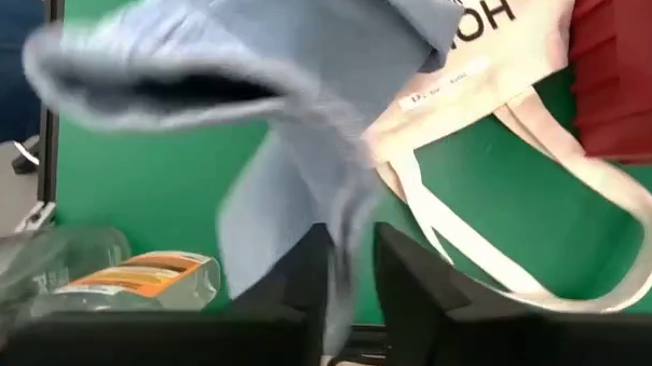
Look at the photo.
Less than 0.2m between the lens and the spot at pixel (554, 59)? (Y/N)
N.

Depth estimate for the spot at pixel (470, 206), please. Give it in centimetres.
34.2cm.

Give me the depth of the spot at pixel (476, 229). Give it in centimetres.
34.2cm.

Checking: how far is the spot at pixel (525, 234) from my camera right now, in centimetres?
34.5cm.

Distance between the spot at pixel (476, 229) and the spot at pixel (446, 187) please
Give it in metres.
0.051m.

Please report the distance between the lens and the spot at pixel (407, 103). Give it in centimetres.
33.7cm.

